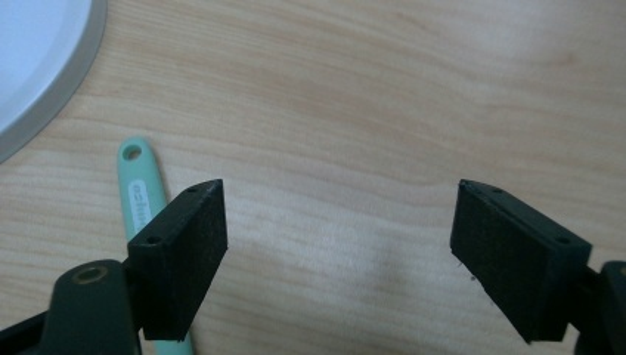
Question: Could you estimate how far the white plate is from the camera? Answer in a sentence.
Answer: The white plate appears at a camera distance of 15.2 centimeters.

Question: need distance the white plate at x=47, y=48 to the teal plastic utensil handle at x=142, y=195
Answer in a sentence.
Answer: Measured point to point, the white plate at x=47, y=48 and the teal plastic utensil handle at x=142, y=195 are 9.1 centimeters apart.

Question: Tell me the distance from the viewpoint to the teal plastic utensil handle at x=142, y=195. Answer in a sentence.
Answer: From where the picture was taken, the teal plastic utensil handle at x=142, y=195 is about 13.2 centimeters away.

